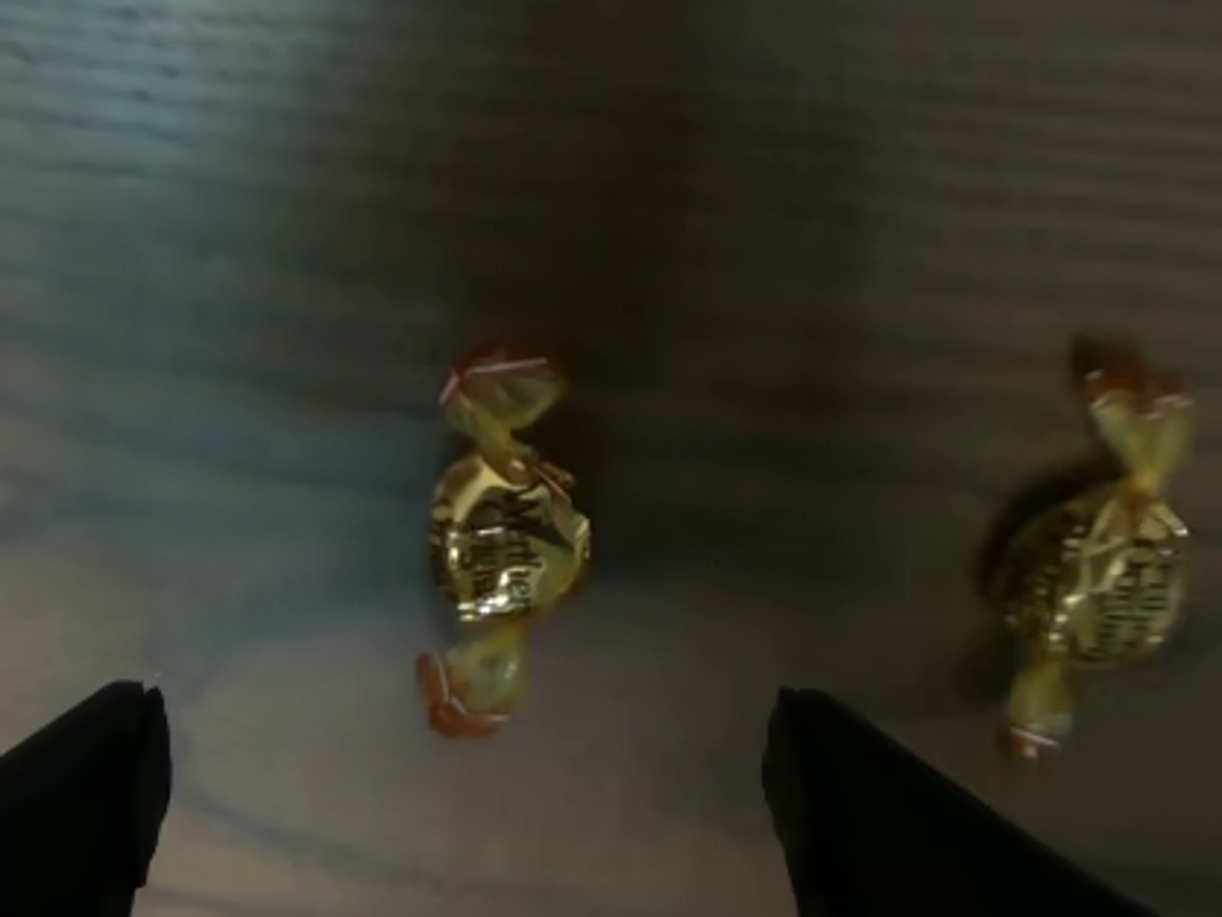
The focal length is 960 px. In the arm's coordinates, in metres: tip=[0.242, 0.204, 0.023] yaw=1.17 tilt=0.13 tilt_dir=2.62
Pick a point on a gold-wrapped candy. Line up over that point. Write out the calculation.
Gold-wrapped candy: pixel (505, 520)
Spot straight below the gripper: (480, 559)
Error right in the picture: about 0.003 m
Error up in the picture: about 0.006 m
Picture right, in the arm's axes = (cos(yaw), sin(yaw)) = (cos(1.17), sin(1.17)) = (0.390, 0.921)
Picture up, in the arm's axes = (-sin(yaw), cos(yaw)) = (-0.921, 0.390)
Move = error right * picture right + error up * picture up = 0.003 * (0.390, 0.921) + 0.006 * (-0.921, 0.390) = (-0.004, 0.005) m
New position = tip + move = (0.242, 0.204) + (-0.004, 0.005) = (0.238, 0.209) m
Length of the move = sqrt((-0.004)^2 + 0.005^2) = 0.006 m
Lined up already (within 0.02 m)? 0.006 < 0.02, so yes
